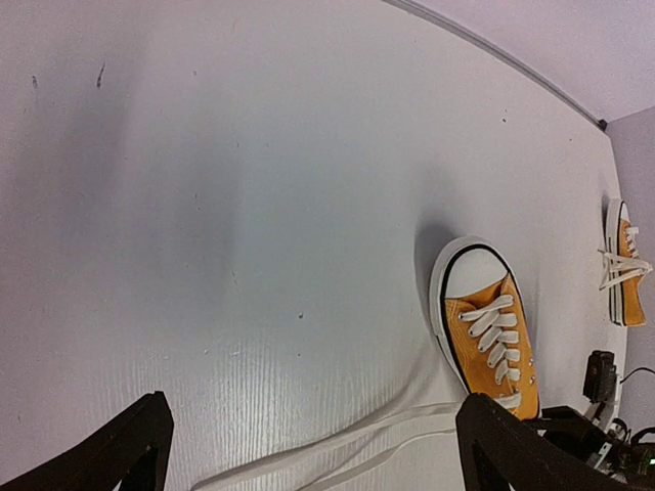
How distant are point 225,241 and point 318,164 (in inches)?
4.09

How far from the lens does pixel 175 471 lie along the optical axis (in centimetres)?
21.4

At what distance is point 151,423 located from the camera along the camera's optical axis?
81 millimetres

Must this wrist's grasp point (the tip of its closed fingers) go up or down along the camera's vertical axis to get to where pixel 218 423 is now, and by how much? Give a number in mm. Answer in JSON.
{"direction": "down", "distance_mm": 90}

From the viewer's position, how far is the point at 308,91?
30.0cm

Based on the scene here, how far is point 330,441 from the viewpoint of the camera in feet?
0.87

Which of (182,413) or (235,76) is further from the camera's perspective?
(235,76)

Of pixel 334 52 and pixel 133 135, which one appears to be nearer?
pixel 133 135

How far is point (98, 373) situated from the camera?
0.674 feet

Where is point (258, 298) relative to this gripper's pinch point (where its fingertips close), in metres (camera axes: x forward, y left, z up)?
(0.166, 0.046, 0.007)

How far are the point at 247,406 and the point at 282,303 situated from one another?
0.286ft

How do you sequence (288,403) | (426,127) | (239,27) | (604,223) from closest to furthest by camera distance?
1. (288,403)
2. (239,27)
3. (426,127)
4. (604,223)

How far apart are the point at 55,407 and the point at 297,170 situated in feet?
0.90

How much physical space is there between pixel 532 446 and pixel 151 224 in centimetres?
25.2

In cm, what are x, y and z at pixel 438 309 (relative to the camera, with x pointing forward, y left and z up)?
(31.2, -11.3, -6.6)

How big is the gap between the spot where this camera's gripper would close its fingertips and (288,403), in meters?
0.18

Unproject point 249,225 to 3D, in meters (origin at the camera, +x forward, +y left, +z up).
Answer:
(0.264, 0.053, 0.010)

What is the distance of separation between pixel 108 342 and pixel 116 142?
149 mm

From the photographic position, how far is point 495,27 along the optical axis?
0.42m

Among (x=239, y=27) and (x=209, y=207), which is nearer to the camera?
(x=209, y=207)

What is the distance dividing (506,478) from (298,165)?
10.28 inches

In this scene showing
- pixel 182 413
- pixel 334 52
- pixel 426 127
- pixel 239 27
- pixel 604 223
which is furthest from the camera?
pixel 604 223

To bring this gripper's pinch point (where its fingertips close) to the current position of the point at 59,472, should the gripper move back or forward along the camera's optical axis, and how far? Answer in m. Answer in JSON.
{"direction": "back", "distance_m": 0.047}

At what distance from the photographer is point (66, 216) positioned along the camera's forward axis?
0.688 ft

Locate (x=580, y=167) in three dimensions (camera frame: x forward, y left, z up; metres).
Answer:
(0.503, -0.478, 0.131)

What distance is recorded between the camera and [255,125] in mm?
276

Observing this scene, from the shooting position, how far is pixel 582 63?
458 millimetres
